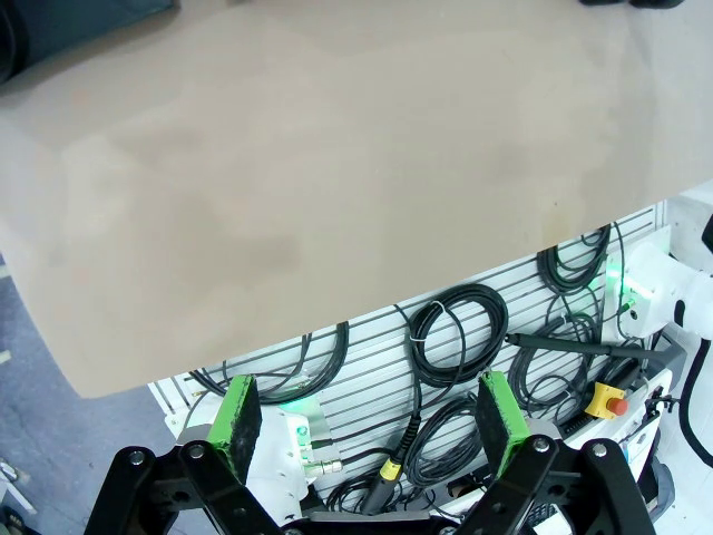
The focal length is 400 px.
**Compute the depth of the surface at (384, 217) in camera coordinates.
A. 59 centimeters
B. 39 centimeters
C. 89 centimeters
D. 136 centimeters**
B

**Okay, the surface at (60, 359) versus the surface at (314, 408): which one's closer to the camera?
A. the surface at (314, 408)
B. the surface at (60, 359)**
B

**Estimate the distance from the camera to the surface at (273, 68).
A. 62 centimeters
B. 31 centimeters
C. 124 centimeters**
B

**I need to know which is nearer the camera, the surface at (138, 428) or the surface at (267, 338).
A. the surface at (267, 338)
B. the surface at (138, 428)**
A

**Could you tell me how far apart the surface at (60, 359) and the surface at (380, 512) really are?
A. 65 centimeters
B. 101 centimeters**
A

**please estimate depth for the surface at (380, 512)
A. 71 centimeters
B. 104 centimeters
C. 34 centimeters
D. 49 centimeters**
A

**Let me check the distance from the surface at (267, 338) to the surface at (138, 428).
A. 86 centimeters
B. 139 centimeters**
B

